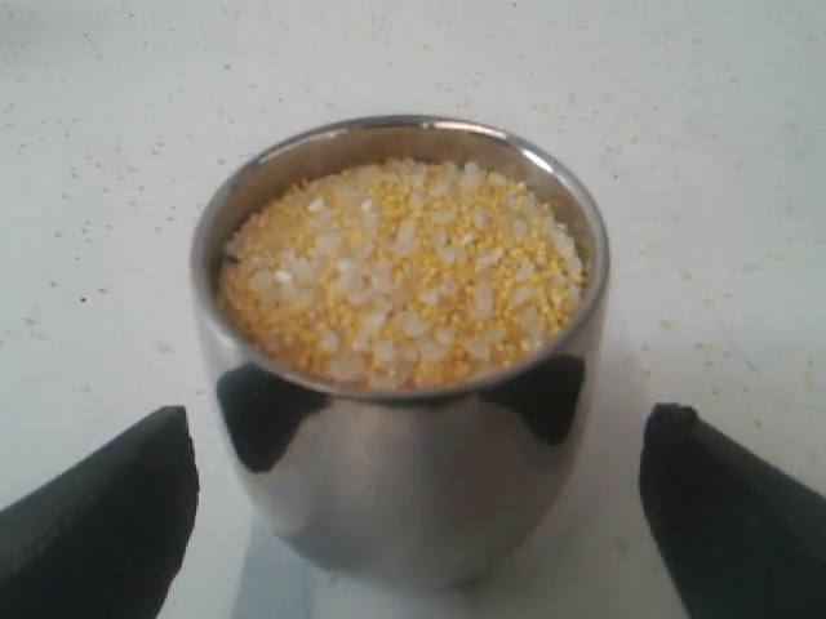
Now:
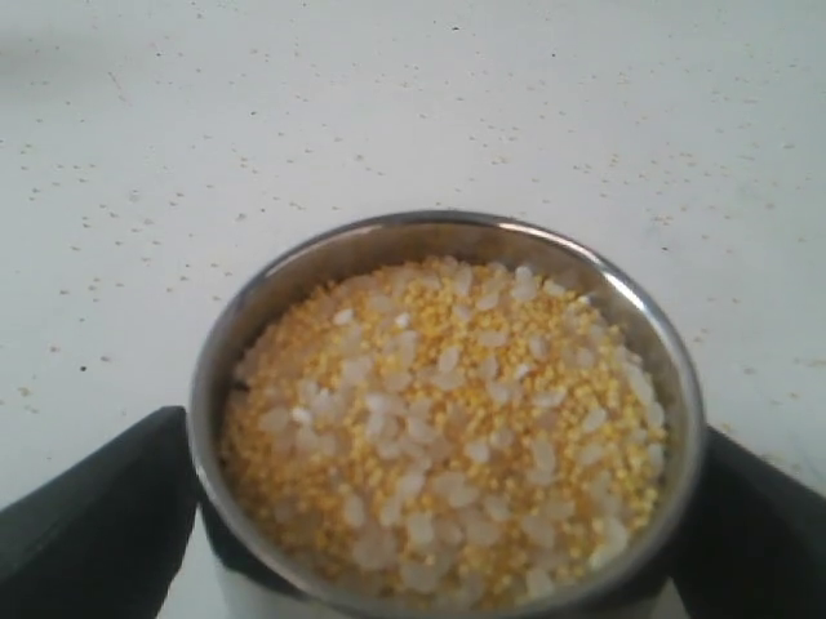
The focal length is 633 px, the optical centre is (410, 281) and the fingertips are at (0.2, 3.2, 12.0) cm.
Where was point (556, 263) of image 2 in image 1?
[499, 158]
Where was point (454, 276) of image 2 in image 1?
[412, 172]
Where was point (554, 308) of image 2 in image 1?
[496, 193]
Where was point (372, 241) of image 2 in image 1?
[340, 146]
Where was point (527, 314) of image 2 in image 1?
[473, 198]
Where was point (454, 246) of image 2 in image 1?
[412, 150]
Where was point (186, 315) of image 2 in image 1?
[174, 249]
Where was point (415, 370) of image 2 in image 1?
[378, 242]
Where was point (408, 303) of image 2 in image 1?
[372, 193]
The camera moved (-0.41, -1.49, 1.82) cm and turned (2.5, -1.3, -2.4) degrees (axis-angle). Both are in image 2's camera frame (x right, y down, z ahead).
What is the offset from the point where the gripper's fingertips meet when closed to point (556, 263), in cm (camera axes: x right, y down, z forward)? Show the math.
Same point in image 1: (499, 158)
Lens distortion: small
Corrected for the turn = (499, 158) rotated by (-2.5, 1.3, 2.4) degrees = (517, 190)
Shift in y = 190 - 263 = -73 px
Pixels from centre = 190 - 281 = -91 px
Depth = (focal length × move down - pixels from centre × move ahead) / shift = (633 × (-1.49) - (-91) × 1.82) / (-73) = (-943.17 - (-165.62)) / (-73) = -777.55 / (-73) = 10.7 cm
Right of the camera = (x - centre x) × depth / focal length = (556 - 410) × 10.7 / 633 = 2.5 cm
Down from the camera = (y - centre y) × depth / focal length = (263 - 281) × 10.7 / 633 = -0.3 cm
From the fingertips = (right, down, depth) - fingertips = (2.5, -0.3, 10.7) - (0.2, 3.2, 12.0) = (2.3, -3.5, -1.3) cm
If I closed now, would that point be between the fingertips? no
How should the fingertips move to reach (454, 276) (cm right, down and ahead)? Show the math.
Same point in image 1: (412, 172)
Lens distortion: small
Corrected for the turn = (412, 172) rotated by (-2.5, 1.3, 2.4) degrees = (430, 201)
Shift in y = 201 - 276 = -75 px
Pixels from centre = 201 - 281 = -80 px
Depth = (focal length × move down - pixels from centre × move ahead) / shift = (633 × (-1.49) - (-80) × 1.82) / (-75) = (-943.17 - (-145.6)) / (-75) = -797.57 / (-75) = 10.6 cm
Right of the camera = (x - centre x) × depth / focal length = (454 - 410) × 10.6 / 633 = 0.7 cm
Down from the camera = (y - centre y) × depth / focal length = (276 - 281) × 10.6 / 633 = -0.1 cm
From the fingertips = (right, down, depth) - fingertips = (0.7, -0.1, 10.6) - (0.2, 3.2, 12.0) = (0.5, -3.3, -1.4) cm
If I closed now, would that point be between the fingertips? no
